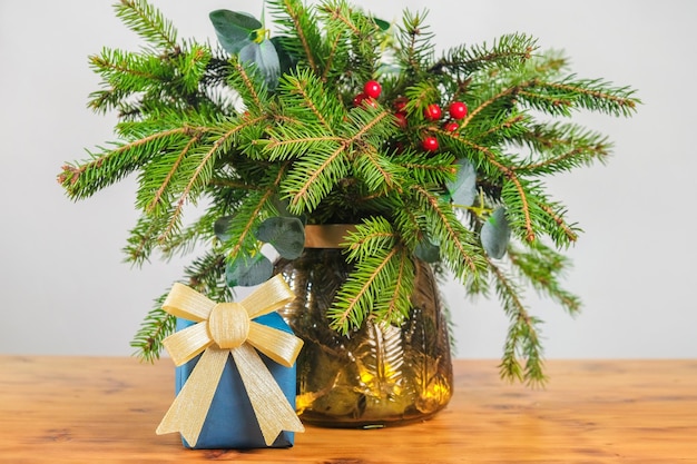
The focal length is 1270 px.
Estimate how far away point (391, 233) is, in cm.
86.8
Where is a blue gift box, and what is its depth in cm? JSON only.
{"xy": [236, 401], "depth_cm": 82.0}
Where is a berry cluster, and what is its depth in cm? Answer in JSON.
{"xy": [401, 111], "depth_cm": 88.9}
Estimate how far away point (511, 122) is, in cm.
88.0
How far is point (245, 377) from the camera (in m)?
0.816
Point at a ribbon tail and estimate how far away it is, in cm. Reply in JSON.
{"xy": [265, 395], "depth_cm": 81.6}
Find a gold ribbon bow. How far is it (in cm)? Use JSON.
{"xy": [217, 348], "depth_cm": 82.1}
